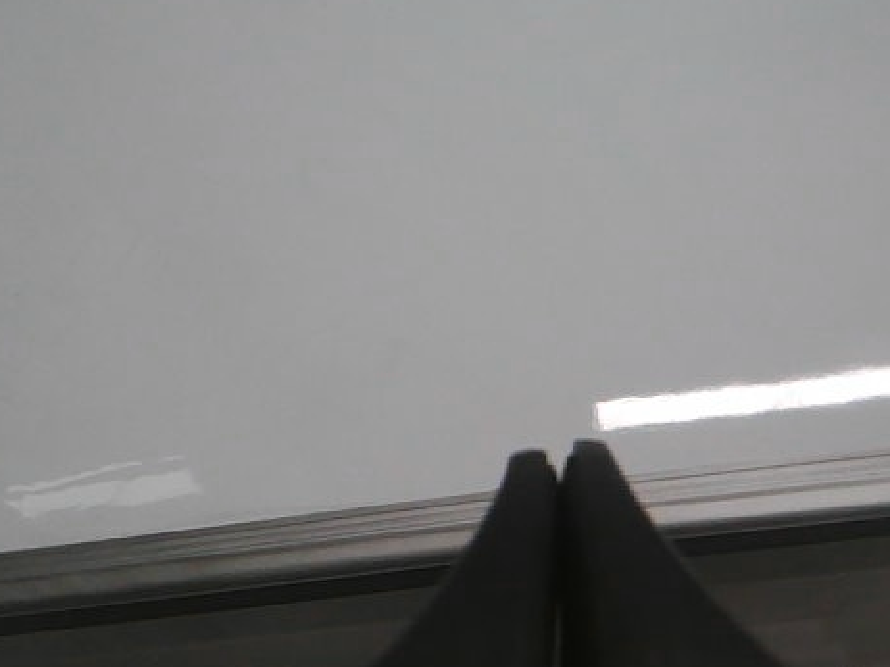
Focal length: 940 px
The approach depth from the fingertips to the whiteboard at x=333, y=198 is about 23.1 cm.
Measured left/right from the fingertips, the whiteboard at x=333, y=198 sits 8.2 cm left.
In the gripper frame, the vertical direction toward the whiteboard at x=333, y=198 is down.
